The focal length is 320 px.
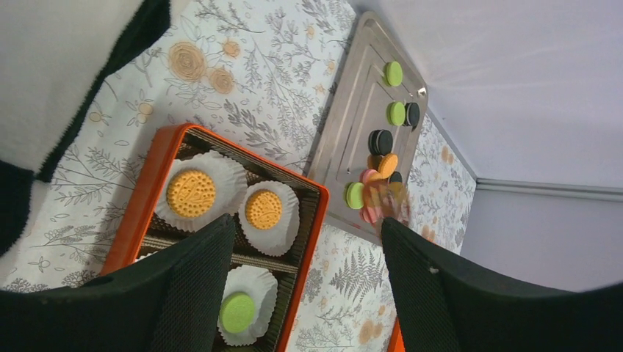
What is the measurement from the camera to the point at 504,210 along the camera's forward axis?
36.47 inches

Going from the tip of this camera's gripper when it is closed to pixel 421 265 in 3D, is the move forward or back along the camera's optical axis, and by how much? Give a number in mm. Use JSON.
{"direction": "back", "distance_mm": 54}

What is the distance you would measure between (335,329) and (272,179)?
295 millimetres

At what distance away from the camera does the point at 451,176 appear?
31.77 inches

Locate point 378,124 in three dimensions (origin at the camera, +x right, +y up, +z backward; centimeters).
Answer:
(11.7, 9.9, -56.6)

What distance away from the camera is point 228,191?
13.62 inches

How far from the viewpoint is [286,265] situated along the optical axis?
37.8cm

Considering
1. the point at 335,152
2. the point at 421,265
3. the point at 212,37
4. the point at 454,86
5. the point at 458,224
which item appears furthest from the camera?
the point at 458,224

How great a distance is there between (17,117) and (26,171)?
0.89 inches

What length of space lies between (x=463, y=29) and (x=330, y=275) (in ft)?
1.45

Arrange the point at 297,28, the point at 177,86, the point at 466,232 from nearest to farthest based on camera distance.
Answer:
the point at 177,86 < the point at 297,28 < the point at 466,232

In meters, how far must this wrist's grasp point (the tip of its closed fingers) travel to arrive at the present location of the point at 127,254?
0.18

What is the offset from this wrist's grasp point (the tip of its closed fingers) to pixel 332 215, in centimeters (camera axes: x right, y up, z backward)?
(3.2, -3.7, -34.1)

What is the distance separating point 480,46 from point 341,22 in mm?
232

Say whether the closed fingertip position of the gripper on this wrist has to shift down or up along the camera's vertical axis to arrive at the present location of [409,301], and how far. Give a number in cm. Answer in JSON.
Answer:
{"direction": "down", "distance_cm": 2.3}

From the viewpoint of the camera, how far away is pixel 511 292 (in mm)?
62

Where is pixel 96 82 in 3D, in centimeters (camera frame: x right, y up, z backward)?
(-9.8, 4.4, -14.1)

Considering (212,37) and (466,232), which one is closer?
(212,37)

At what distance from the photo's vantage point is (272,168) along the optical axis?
14.04 inches

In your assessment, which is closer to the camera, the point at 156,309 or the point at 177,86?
the point at 156,309

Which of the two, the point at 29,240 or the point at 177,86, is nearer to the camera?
the point at 29,240

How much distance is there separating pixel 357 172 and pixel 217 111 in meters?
0.27

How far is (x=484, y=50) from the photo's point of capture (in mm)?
515

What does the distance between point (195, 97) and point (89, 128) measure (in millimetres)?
101

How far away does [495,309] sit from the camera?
5.8 cm

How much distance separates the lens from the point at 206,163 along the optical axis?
1.062 ft

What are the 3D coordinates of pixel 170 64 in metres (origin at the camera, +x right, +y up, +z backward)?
(-0.140, 0.114, -0.308)
